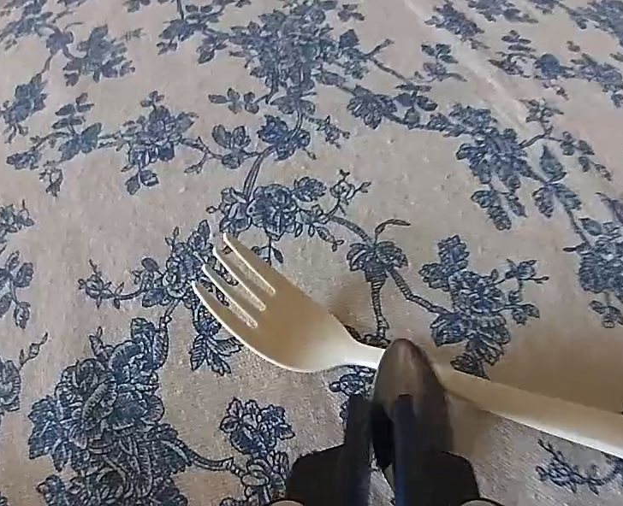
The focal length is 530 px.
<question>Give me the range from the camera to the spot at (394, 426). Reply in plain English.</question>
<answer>From the viewpoint of this photo, the spot at (394, 426) is 10.5 cm away.</answer>
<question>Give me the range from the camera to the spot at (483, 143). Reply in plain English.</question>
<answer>From the viewpoint of this photo, the spot at (483, 143) is 20.4 cm away.</answer>
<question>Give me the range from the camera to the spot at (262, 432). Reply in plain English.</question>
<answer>From the viewpoint of this photo, the spot at (262, 432) is 13.5 cm away.</answer>
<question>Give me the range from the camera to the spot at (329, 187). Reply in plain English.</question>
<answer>From the viewpoint of this photo, the spot at (329, 187) is 18.8 cm away.</answer>
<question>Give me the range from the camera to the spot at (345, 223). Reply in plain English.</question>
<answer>From the viewpoint of this photo, the spot at (345, 223) is 17.8 cm away.</answer>
